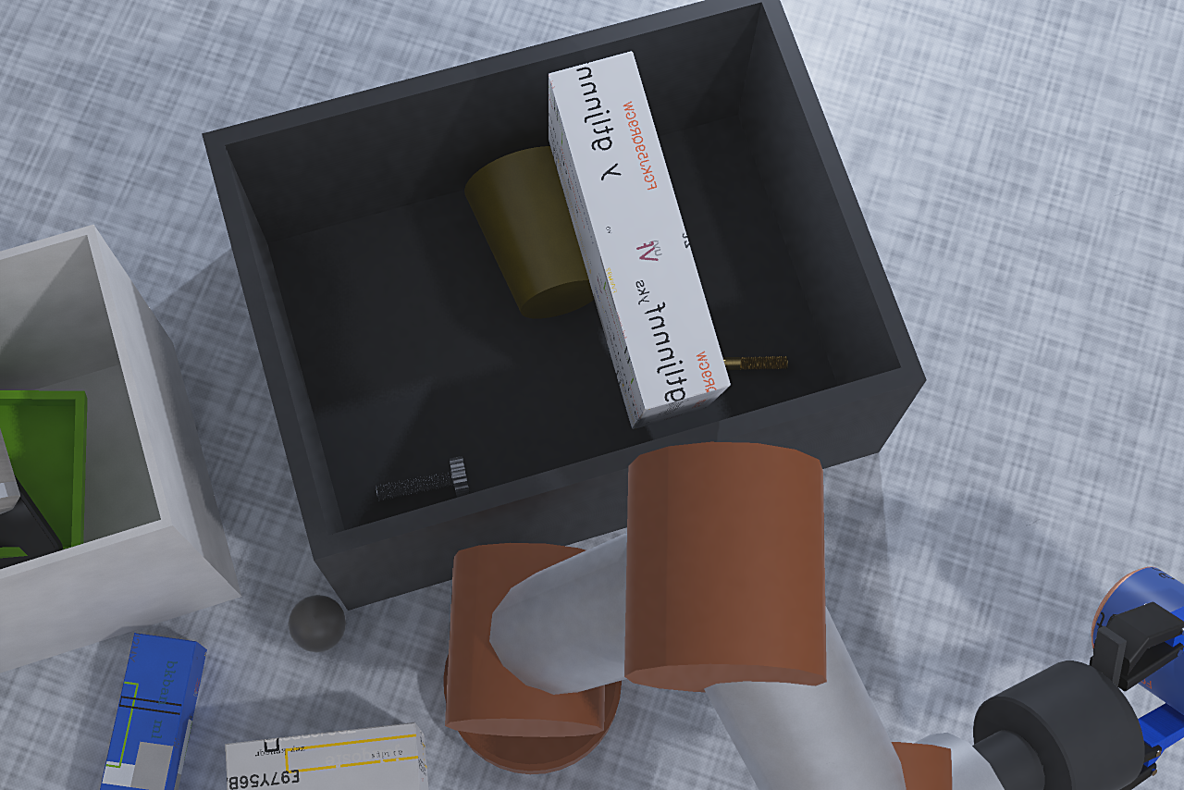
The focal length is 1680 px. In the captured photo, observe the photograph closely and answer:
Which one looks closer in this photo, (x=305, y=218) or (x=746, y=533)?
(x=746, y=533)

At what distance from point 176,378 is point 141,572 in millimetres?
194

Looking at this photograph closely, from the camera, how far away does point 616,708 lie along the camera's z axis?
1139 mm

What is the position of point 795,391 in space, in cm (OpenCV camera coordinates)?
(15.0, -0.2, 123.9)

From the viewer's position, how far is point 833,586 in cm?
119.8

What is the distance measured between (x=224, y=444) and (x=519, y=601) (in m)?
0.38

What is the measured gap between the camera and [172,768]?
112.4 centimetres

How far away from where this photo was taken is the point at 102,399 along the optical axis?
122.9cm

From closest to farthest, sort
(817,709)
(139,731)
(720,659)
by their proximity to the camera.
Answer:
(720,659) < (817,709) < (139,731)

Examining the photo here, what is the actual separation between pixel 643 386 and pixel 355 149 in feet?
0.97

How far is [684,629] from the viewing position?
737 mm

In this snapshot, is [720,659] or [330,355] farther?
[330,355]

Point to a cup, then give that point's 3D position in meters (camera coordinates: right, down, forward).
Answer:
(531, 232), at (-0.043, -0.115, 1.189)

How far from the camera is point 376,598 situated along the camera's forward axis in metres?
1.18

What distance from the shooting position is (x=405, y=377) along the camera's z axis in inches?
48.72

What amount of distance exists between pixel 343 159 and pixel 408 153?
0.05 meters

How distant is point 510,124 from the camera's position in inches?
47.44

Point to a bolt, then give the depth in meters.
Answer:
(429, 483), 1.196 meters

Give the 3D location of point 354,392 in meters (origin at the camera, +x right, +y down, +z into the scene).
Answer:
(-0.174, -0.002, 1.234)
